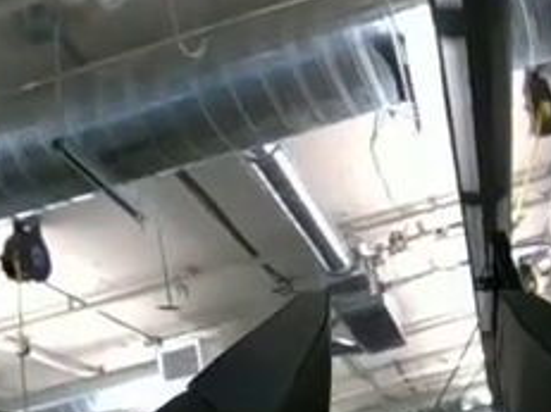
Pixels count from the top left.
Along the optical axis, what's the offset from the surface at (x=213, y=406) to the surface at (x=5, y=48)? 223cm
Along the optical axis, what's the offset from the surface at (x=146, y=141) to the surface at (x=385, y=398)? 262cm
Along the optical axis, what's the offset from the surface at (x=265, y=406) to the surface at (x=318, y=89)? 207cm
Distance, the surface at (x=213, y=406) to the surface at (x=318, y=89)? 210cm
How far is the surface at (x=87, y=25) from me, looking through this camera? 227cm
Based on this photo, what's the distance between the surface at (x=146, y=141) and the surface at (x=87, y=25)? 38cm
